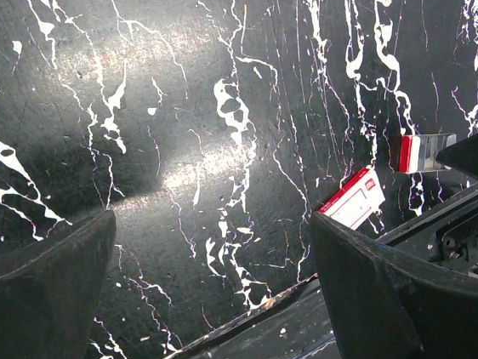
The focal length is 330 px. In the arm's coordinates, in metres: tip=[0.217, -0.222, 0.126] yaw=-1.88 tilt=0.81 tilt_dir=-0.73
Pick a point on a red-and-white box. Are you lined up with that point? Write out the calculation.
Red-and-white box: at (361, 197)
Where the gripper would land if it went straight down: (153, 183)
Error right in the image ≈ 0.195 m
Error up in the image ≈ -0.023 m
Image right, in the arm's axes = (cos(yaw), sin(yaw)) = (cos(-1.88), sin(-1.88)) = (-0.304, -0.953)
Image up, in the arm's axes = (-sin(yaw), cos(yaw)) = (0.953, -0.304)
Move = error right · image right + error up · image up = 0.195 · (-0.304, -0.953) + (-0.023) · (0.953, -0.304) = (-0.081, -0.179) m
New position = tip + move = (0.217, -0.222) + (-0.081, -0.179) = (0.136, -0.401) m
Length of the move = √((-0.081)² + (-0.179)²) = 0.196 m
Lined up (within 0.02 m)? 0.196 ≥ 0.02, so no
